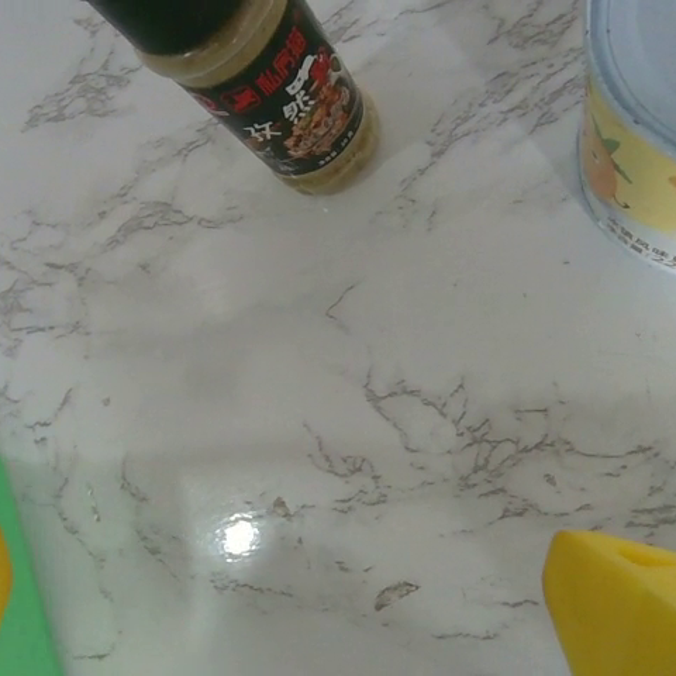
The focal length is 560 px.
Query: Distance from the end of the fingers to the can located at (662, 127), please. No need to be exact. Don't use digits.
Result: ten centimetres
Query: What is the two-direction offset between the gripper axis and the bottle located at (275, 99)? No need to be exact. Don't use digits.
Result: left zero centimetres, up seven centimetres
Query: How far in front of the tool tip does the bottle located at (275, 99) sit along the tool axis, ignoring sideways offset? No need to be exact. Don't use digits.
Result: eight centimetres
